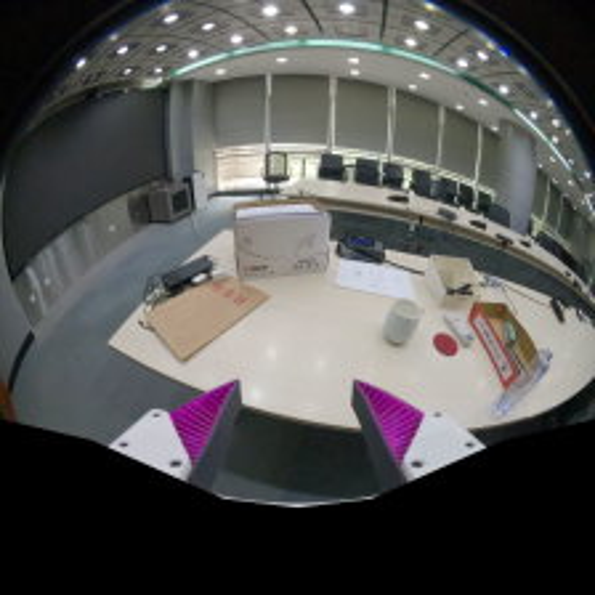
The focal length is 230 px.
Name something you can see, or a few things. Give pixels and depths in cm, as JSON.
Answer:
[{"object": "small light green cup", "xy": [402, 322], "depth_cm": 53.2}, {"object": "pale table", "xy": [298, 346], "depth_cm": 57.6}, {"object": "flat brown cardboard sheet", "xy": [203, 314], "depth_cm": 64.5}, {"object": "white box", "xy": [282, 240], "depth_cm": 73.6}]

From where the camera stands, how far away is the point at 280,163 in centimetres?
450.3

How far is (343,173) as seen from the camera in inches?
167.29

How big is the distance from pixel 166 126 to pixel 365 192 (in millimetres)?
3797

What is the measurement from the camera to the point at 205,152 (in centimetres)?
397.1

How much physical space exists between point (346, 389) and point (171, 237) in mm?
3306

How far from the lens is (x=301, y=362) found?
538 mm

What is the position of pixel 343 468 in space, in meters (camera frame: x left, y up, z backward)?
(-0.225, -0.861, -0.900)

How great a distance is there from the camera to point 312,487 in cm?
82.0

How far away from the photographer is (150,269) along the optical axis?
2.23 meters

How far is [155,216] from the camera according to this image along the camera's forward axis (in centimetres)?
334.4

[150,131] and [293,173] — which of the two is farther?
[293,173]

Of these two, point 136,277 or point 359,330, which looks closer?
point 359,330

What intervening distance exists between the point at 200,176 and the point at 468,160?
252.49 inches

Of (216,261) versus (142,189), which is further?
(142,189)

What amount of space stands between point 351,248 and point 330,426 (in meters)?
0.73

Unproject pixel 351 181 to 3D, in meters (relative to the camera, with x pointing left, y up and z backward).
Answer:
(-1.139, 2.458, -4.475)

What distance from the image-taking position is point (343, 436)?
41.34 inches
